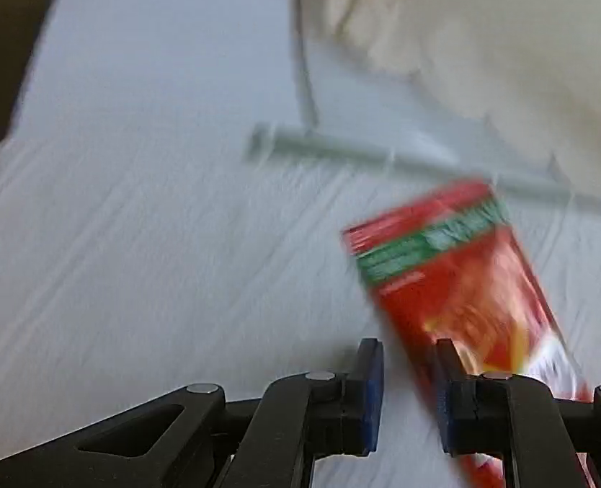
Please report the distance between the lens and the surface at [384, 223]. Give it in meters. 0.17 m.
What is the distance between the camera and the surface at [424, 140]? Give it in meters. 0.19 m.
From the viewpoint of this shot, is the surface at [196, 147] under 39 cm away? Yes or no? Yes.
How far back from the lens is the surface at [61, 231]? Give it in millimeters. 142 mm.
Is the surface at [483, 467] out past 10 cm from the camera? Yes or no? Yes.
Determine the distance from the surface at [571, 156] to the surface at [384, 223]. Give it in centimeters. 11 cm.
